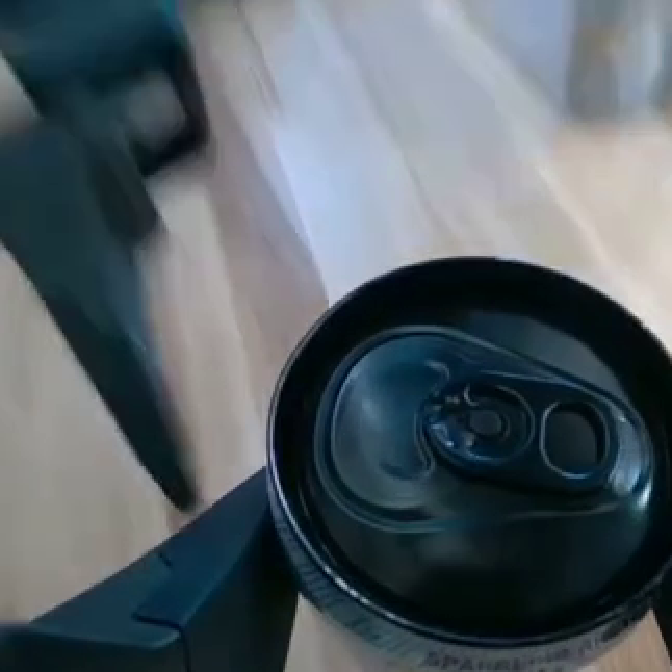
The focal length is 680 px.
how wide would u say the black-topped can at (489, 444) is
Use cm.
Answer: 5.7 cm.
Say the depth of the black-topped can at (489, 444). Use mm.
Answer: 90 mm.
